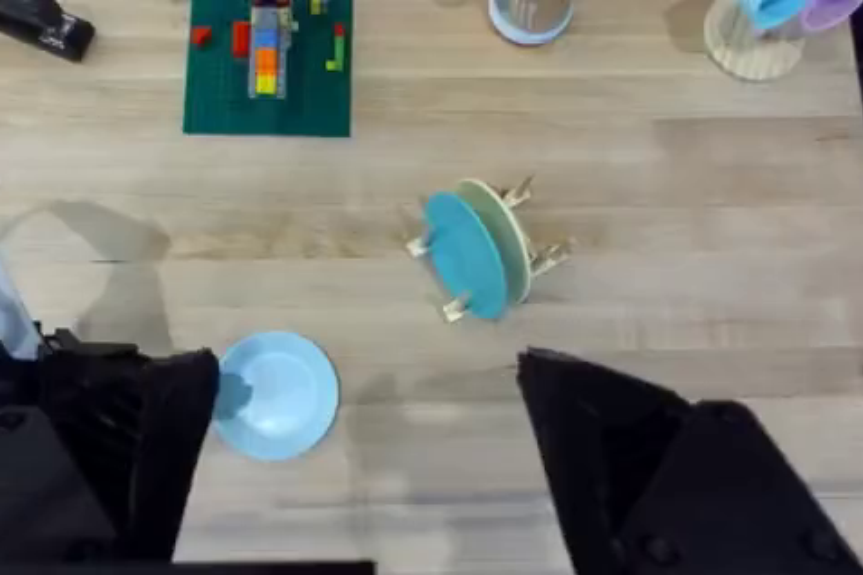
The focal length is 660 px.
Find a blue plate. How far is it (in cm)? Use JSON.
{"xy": [277, 398], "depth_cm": 59.2}
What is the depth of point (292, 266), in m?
0.617
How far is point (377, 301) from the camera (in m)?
0.613
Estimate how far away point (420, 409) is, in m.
0.597
